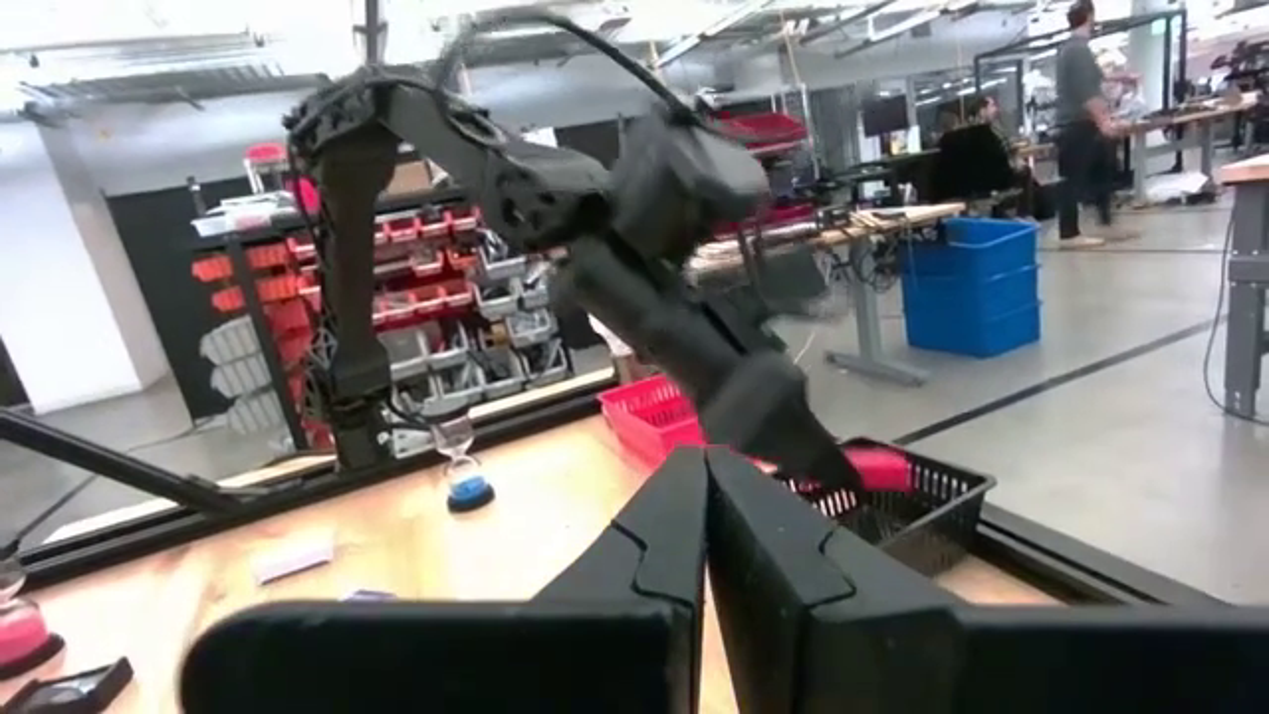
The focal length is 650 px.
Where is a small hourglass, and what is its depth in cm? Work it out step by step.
Location: (451, 433)
Opposite edges: (445, 422), (473, 508)
Size in pixels = √((473 - 445)² + (508 - 422)²) = 90 px
Real size ≈ 8.5 cm
Depth = focal length × real size / size in pixels = 650 × 8.5 / 90 = 61.4 cm
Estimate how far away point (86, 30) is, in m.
3.62
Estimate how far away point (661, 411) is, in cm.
69.5
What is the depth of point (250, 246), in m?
2.44
